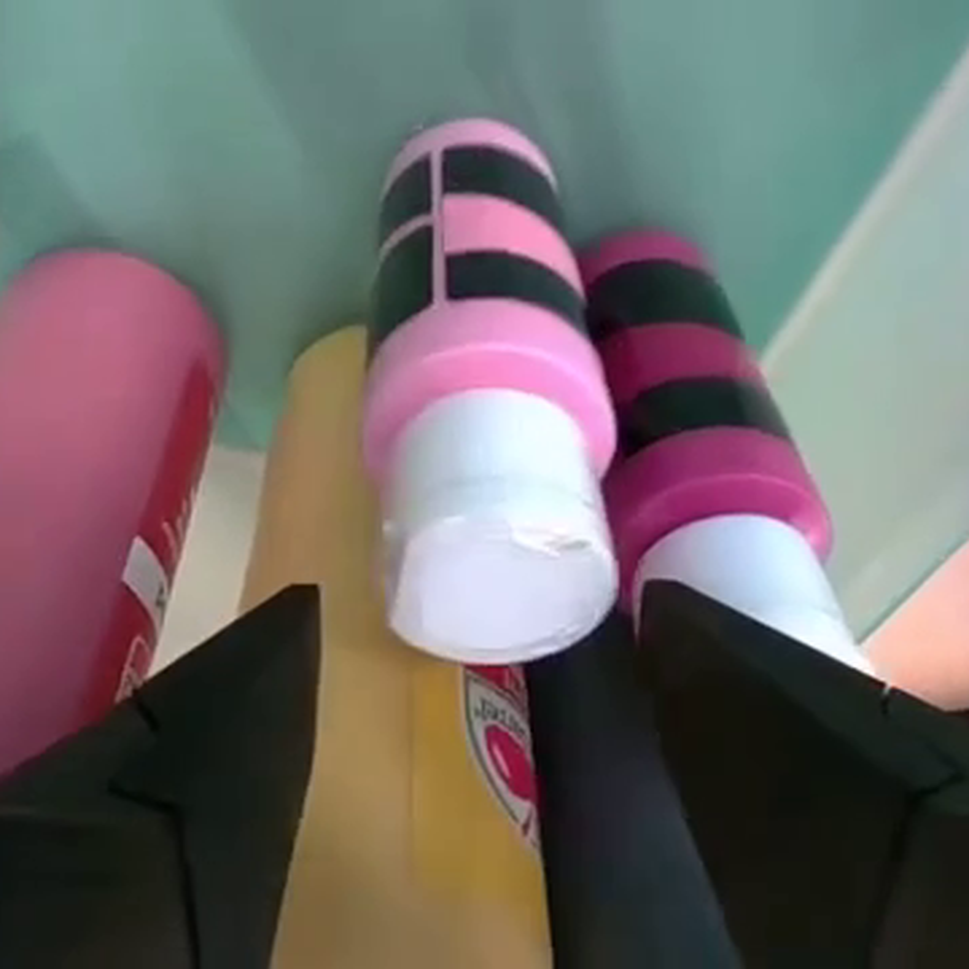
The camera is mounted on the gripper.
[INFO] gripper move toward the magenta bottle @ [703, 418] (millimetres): right 32; up 19; forward 29
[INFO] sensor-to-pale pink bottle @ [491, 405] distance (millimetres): 108
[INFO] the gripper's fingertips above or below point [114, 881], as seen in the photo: above
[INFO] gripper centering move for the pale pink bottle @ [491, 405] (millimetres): left 1; up 27
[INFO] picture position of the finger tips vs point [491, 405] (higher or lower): lower
